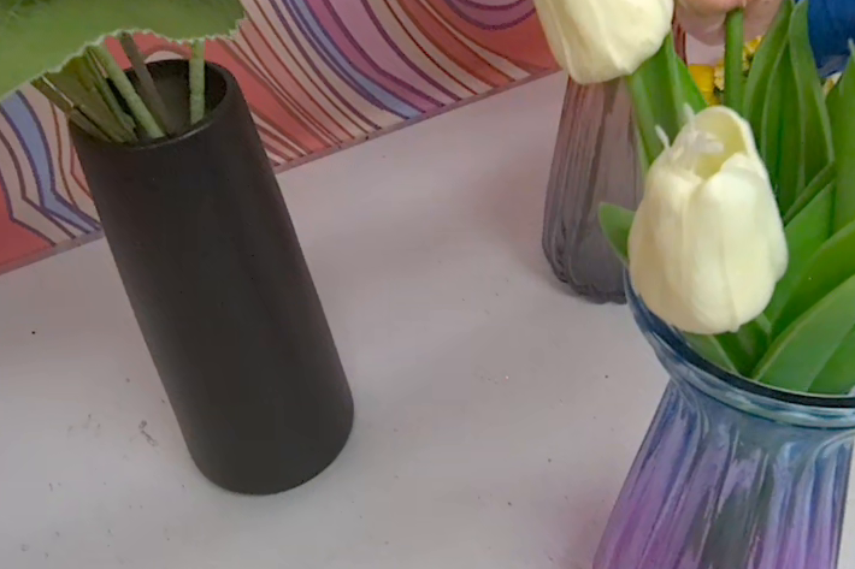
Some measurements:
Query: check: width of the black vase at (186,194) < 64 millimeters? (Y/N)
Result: N.
